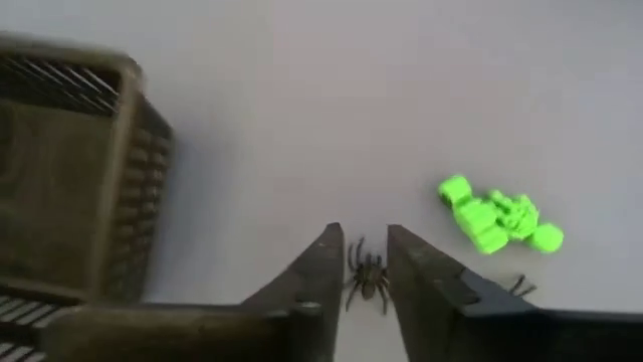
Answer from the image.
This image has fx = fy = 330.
The tiny black spider seen at column 367, row 279 sits 144 millimeters from the camera.
Along the camera's viewing axis, the bright green trinket seen at column 499, row 217 is 138 millimeters out.
The depth at the spot at column 194, row 82 is 148 millimeters.
Measured point to point, the tiny black spider seen at column 367, row 279 and the bright green trinket seen at column 499, row 217 are 63 millimeters apart.
The distance from the camera to the spot at column 405, row 154 comes out to 146 millimeters.
In camera coordinates, the spot at column 62, row 35 has a depth of 149 millimeters.
From where the picture was taken, the spot at column 357, row 167 is about 146 millimeters away.
